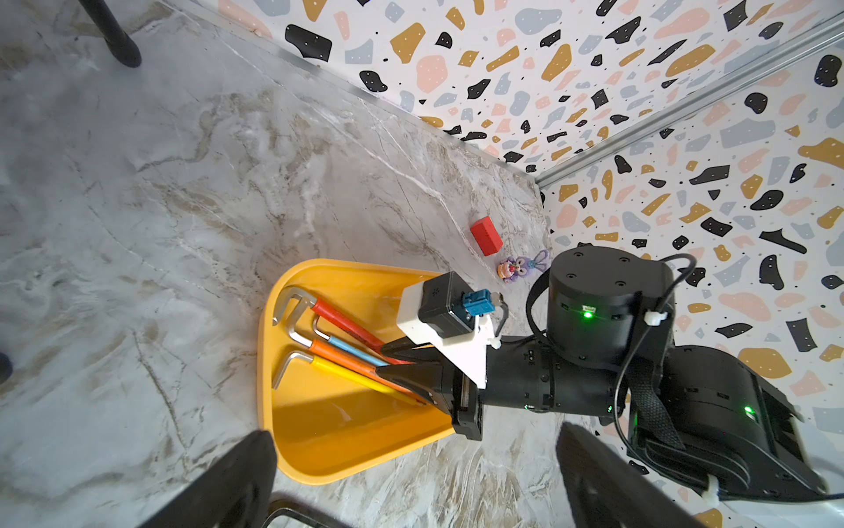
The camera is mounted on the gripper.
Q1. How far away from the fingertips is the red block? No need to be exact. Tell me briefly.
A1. Estimated at 45 centimeters.

